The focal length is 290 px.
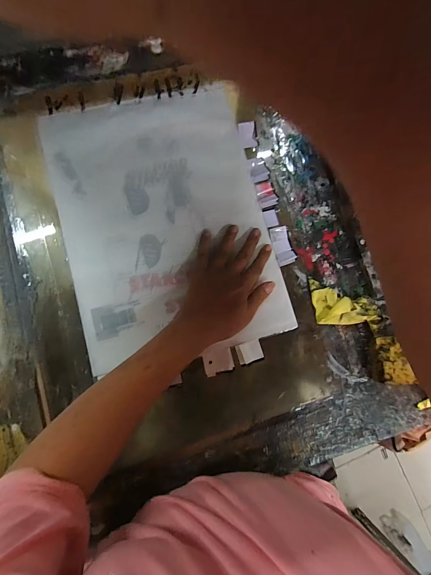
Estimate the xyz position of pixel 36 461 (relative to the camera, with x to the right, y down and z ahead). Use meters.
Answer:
(-0.168, 0.165, 0.276)

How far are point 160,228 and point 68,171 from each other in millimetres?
161

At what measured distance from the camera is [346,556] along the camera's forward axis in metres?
0.213

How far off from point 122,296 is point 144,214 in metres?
0.131

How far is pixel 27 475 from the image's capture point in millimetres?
269

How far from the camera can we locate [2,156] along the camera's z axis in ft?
1.517

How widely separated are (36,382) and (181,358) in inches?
8.25

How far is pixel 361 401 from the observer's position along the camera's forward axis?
428mm

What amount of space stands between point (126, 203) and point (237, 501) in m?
0.418

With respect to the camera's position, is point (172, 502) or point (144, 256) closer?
point (172, 502)

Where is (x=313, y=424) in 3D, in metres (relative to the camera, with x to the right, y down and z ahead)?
(0.144, 0.202, 0.418)

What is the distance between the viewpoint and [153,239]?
1.478 feet

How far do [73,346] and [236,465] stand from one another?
28.6 cm

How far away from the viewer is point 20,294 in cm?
42.5

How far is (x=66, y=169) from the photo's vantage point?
459mm

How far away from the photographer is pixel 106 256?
443 millimetres

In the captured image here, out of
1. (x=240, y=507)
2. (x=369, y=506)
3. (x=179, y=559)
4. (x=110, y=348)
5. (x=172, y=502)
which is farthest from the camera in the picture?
(x=369, y=506)

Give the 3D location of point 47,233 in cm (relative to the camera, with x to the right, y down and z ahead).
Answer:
(-24.7, -7.9, 44.5)

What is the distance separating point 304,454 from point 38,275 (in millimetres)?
462

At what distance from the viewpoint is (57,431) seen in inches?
11.60

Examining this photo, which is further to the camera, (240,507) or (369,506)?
(369,506)

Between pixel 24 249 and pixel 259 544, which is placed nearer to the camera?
pixel 259 544

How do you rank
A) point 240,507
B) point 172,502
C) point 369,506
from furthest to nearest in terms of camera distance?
point 369,506 → point 172,502 → point 240,507
